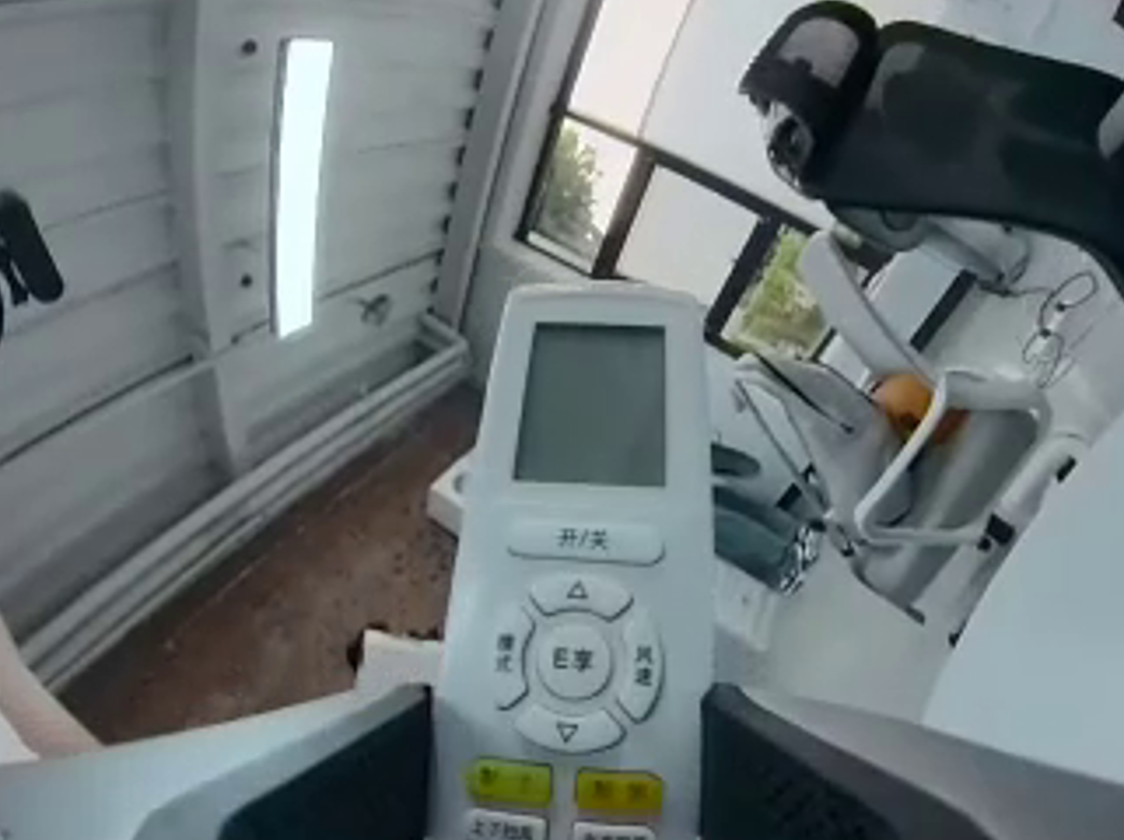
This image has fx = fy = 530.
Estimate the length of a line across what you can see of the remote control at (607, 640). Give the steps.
True size: about 4.8 cm
Edge pixels: (451, 628), (713, 649)
Size in pixels = sqrt((713 - 451)^2 + (649 - 628)^2) = 263 px
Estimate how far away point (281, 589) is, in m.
2.600
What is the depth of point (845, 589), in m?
2.099
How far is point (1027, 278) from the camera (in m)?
1.767
